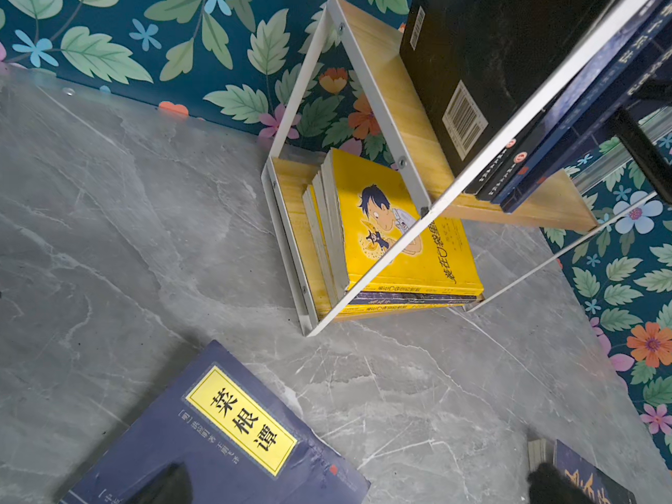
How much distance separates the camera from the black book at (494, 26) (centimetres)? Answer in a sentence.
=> The distance from the camera to the black book at (494, 26) is 20.3 cm.
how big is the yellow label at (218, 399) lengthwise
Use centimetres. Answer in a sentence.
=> Based on the photo, the length of the yellow label at (218, 399) is estimated at 9.2 cm.
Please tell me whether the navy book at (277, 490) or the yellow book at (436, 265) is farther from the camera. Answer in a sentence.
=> In this photo, of the navy book at (277, 490) and the yellow book at (436, 265), the more distant one is the yellow book.
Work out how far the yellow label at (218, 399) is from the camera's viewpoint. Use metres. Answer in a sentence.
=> From the lens, the yellow label at (218, 399) is about 0.275 m away.
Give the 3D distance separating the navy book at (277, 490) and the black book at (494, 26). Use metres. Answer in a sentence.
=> The vector from the navy book at (277, 490) to the black book at (494, 26) has a length of 0.335 m.
